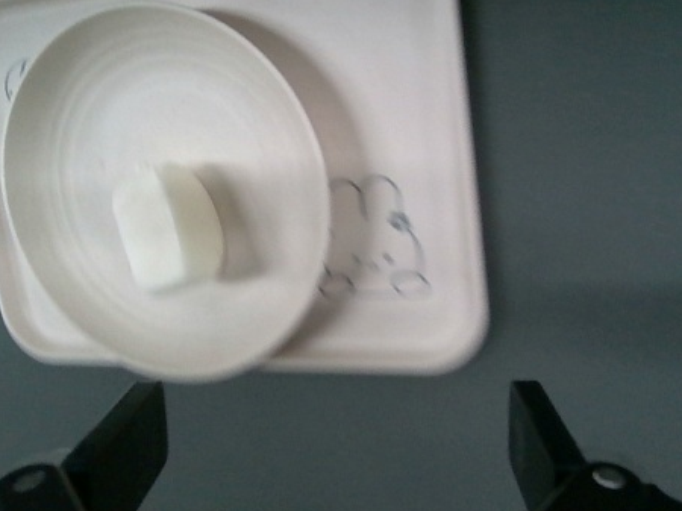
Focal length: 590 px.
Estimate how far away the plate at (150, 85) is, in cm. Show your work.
Physical span: about 19.8 cm
Opposite edges: (83, 21), (254, 364)
Apparent span = sqrt((254 - 83)^2 + (364 - 21)^2) = 383 px
Distance from the camera = focal length * physical span / apparent span = 590 * 19.8 / 383 = 30.5 cm
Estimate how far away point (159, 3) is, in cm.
28.7
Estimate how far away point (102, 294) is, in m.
0.35
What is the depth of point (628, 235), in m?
0.26
